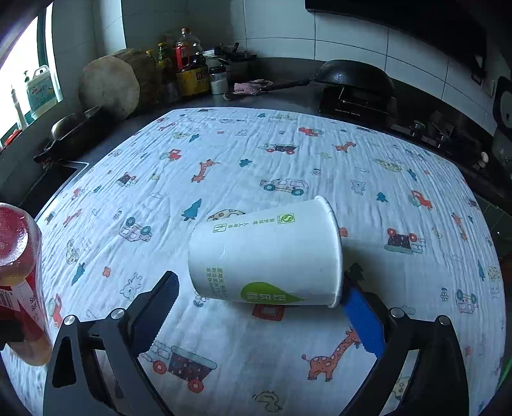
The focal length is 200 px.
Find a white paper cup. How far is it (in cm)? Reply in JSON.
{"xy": [269, 253], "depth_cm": 9.9}
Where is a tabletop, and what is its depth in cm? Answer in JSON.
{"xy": [256, 154], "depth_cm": 27.0}
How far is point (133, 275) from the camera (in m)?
0.154
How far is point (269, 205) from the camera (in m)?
0.201
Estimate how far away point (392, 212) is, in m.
0.186
